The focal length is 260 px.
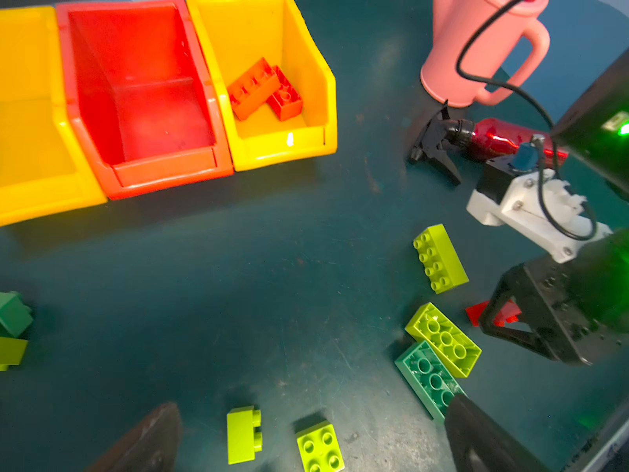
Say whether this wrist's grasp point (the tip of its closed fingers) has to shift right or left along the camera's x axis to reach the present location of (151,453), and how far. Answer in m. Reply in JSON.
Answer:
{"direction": "left", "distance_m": 0.044}

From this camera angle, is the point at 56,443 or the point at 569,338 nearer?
the point at 569,338

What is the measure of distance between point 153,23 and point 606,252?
0.434 metres

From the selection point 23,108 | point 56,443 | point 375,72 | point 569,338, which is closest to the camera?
point 569,338

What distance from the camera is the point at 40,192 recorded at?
221 mm

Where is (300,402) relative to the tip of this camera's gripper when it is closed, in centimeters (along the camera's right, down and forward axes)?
(-1.0, 8.4, 13.8)

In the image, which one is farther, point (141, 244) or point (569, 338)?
point (141, 244)

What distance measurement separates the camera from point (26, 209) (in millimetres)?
219

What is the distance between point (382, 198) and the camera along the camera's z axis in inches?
12.94

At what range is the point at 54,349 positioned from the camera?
21.6 centimetres

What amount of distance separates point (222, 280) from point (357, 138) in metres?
0.242

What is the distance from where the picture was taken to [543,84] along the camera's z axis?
1.472ft

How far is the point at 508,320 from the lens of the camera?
0.256 meters

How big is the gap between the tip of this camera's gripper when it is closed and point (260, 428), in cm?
16.6

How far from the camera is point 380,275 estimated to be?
28.9cm

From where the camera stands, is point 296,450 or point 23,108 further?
point 23,108

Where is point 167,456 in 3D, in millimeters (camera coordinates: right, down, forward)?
(-46, 64, 78)

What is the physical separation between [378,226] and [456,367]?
15.3 centimetres

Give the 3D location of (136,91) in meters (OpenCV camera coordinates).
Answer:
(-0.217, -0.164, 0.326)

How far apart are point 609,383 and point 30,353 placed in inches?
22.27

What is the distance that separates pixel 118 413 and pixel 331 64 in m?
0.464

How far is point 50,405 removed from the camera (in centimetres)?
20.1

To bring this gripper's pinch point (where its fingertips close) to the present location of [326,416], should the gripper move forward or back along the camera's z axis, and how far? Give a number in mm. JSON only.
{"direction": "forward", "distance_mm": 137}

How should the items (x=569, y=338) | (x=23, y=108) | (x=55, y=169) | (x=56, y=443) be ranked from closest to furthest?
(x=569, y=338)
(x=56, y=443)
(x=55, y=169)
(x=23, y=108)

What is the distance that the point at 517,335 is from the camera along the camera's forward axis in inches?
8.86

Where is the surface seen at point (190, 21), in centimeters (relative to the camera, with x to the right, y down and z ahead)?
(-12.5, -20.0, 27.3)

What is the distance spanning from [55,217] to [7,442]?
17.9 centimetres
